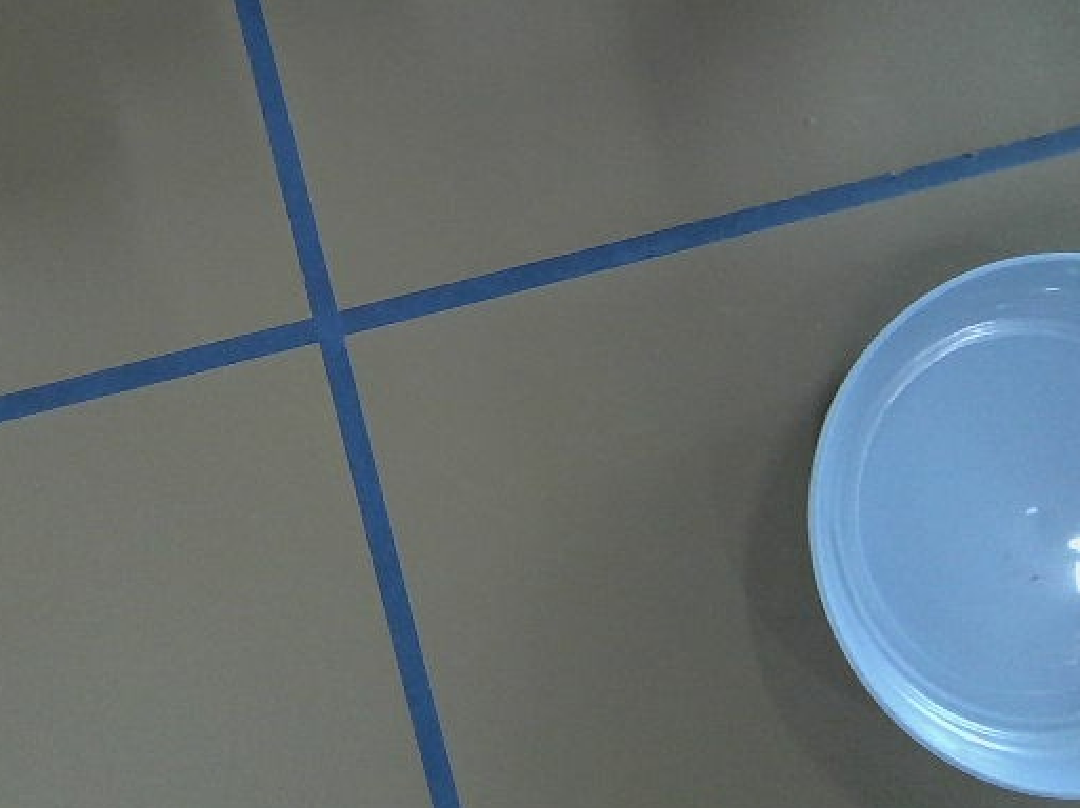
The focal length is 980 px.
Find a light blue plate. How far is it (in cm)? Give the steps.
Location: (954, 474)
Opposite edges: (952, 280), (952, 762)
Apparent size = 762 - 280 = 482 px
Actual size ≈ 18.1 cm
Depth = focal length · actual size / apparent size = 980 · 18.1 / 482 = 36.8 cm
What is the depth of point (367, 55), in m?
0.388
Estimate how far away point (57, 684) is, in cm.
37.1
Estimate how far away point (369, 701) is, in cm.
37.4
